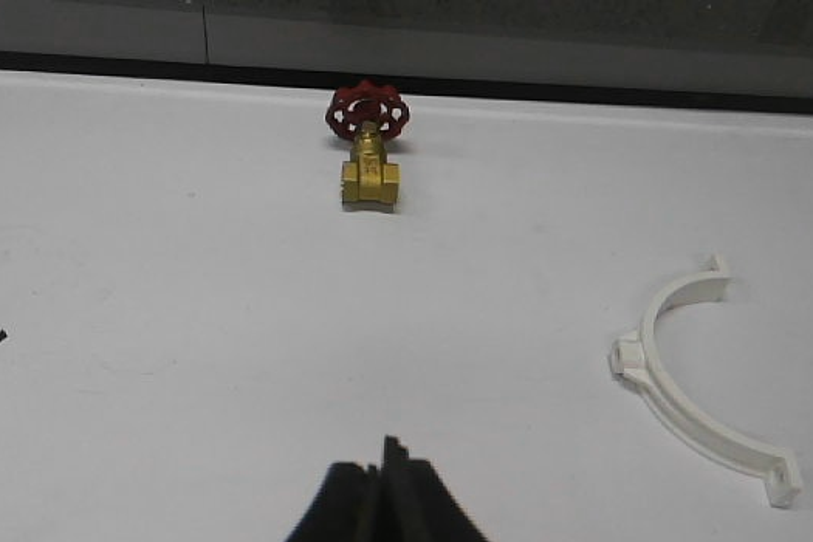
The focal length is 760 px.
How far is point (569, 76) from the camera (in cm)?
55.0
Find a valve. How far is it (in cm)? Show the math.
Position in the image: (367, 115)
Opposite edges: (363, 199), (368, 80)
Apparent size = sqrt((368 - 363)^2 + (199 - 80)^2) = 119 px
True size ≈ 7.5 cm
Distance from the camera = focal length * true size / apparent size = 760 * 7.5 / 119 = 47.9 cm
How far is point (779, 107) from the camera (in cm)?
57.5
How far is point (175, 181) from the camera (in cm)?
46.5
